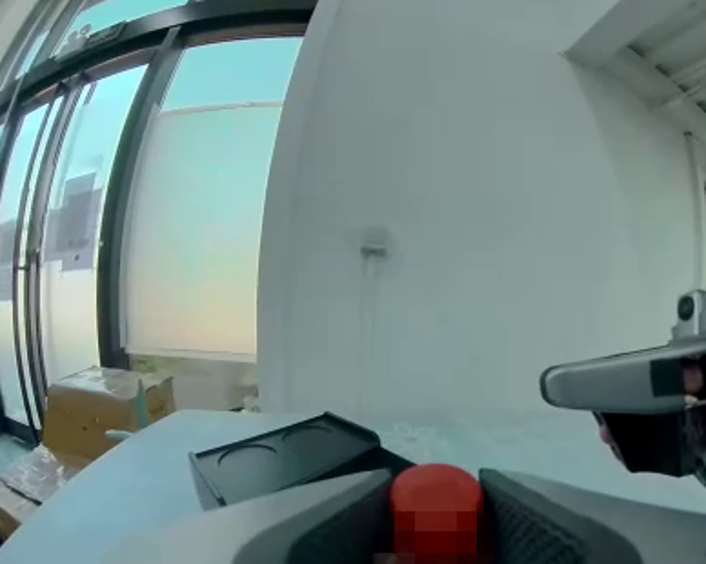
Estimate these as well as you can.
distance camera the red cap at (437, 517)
0.068 meters

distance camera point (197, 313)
1.332 meters

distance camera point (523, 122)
0.954 meters

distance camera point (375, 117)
0.977 meters

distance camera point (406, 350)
0.903 meters

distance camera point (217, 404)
1.510 meters

